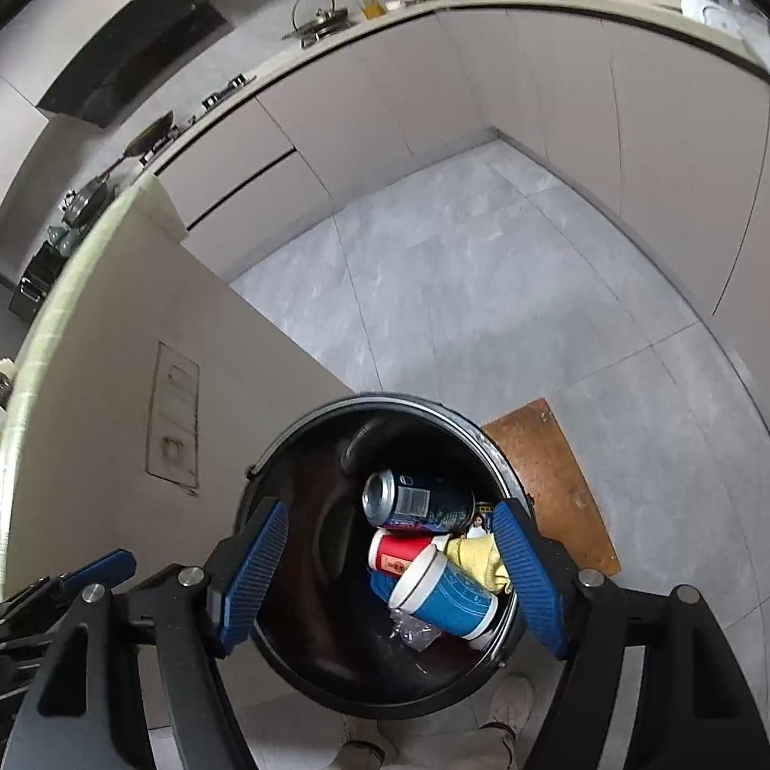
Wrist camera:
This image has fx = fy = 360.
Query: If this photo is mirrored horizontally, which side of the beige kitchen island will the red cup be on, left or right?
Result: left
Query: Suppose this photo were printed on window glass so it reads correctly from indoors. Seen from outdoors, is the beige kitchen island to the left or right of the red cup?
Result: right
